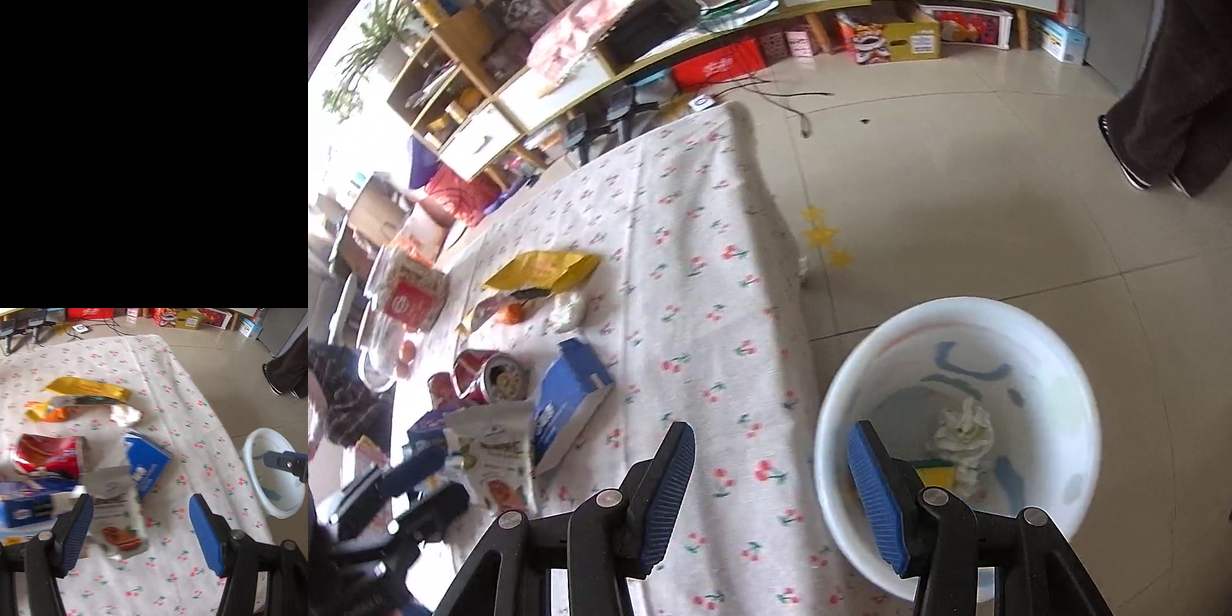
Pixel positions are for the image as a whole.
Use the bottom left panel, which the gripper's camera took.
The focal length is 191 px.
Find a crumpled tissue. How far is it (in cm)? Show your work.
Position in the image: (125, 414)
Endpoints: (110, 416), (141, 416)
Size in pixels = 141 - 110 = 31 px
True size ≈ 4.2 cm
Distance from the camera = focal length · true size / size in pixels = 191 · 4.2 / 31 = 25.9 cm
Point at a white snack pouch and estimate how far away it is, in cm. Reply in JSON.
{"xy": [117, 521], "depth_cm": 18.1}
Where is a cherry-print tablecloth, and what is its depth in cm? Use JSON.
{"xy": [173, 589], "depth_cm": 17.7}
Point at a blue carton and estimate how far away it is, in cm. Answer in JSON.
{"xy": [148, 462], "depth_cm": 22.5}
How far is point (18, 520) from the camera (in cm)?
11.9
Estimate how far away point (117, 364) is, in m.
0.314
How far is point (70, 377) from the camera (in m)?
0.288
